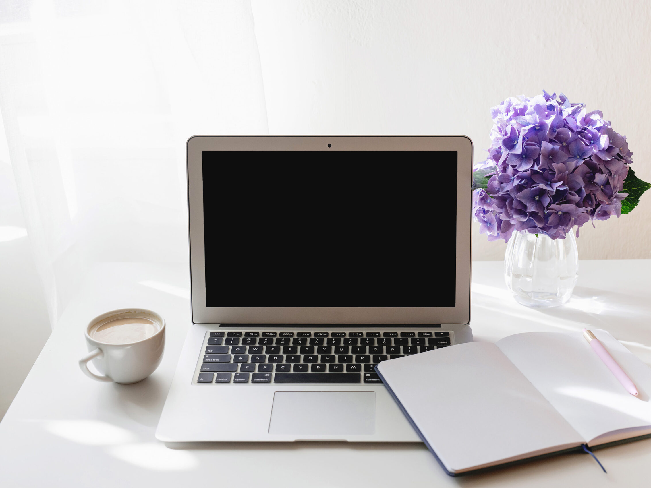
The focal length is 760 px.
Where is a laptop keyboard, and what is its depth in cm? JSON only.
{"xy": [309, 356], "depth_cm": 81.1}
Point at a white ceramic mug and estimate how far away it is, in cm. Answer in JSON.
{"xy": [124, 353], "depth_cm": 74.3}
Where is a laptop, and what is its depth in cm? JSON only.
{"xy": [317, 282], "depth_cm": 87.3}
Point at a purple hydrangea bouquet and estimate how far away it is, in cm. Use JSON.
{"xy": [550, 190], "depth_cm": 81.5}
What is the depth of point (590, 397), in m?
0.74
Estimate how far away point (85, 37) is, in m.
1.16
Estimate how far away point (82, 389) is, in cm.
77.9
